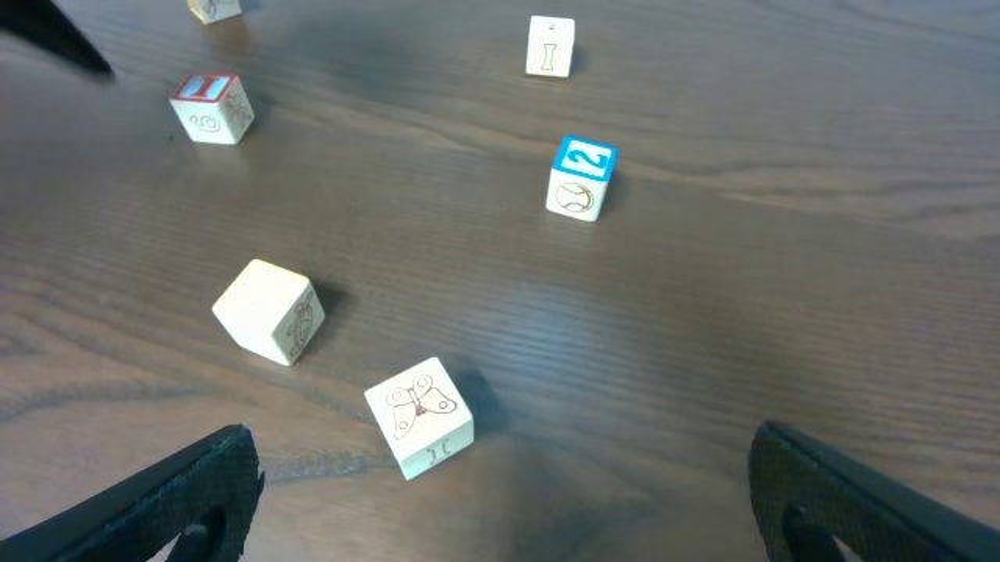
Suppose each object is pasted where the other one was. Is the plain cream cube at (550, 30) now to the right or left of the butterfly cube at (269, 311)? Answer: left
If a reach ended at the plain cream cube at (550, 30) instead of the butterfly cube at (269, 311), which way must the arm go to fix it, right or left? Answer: left
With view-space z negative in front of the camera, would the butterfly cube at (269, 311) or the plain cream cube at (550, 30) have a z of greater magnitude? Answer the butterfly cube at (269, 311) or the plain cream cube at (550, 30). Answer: the plain cream cube
